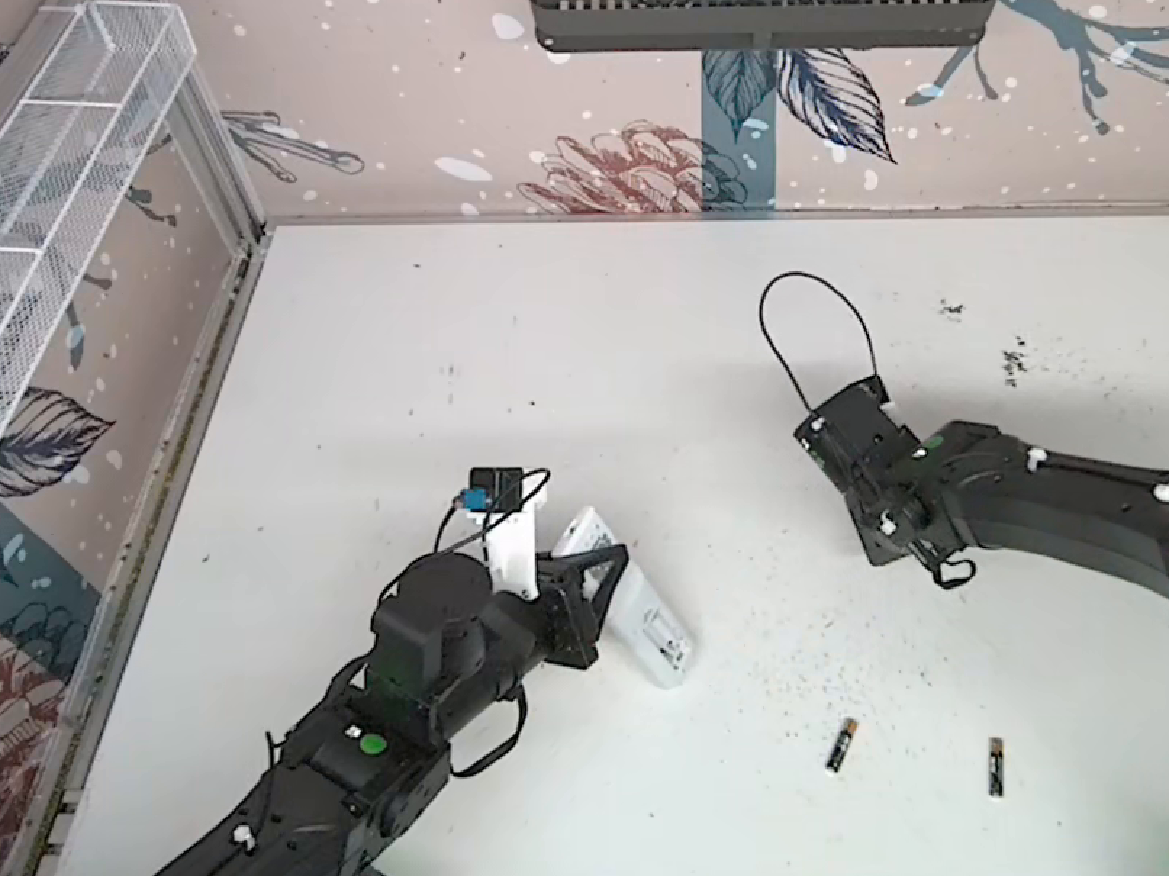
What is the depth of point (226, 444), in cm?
107.0
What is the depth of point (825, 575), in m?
0.954
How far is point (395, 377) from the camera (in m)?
1.110
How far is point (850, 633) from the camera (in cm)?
92.1
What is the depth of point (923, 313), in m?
1.146
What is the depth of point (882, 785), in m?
0.838
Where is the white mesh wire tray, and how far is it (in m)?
(16, 222), 0.818 m
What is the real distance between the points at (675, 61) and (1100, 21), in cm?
44.9
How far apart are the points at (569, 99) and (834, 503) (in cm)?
53.2
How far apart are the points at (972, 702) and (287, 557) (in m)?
0.624
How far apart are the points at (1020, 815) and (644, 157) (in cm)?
77.8
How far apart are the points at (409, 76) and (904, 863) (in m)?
0.896
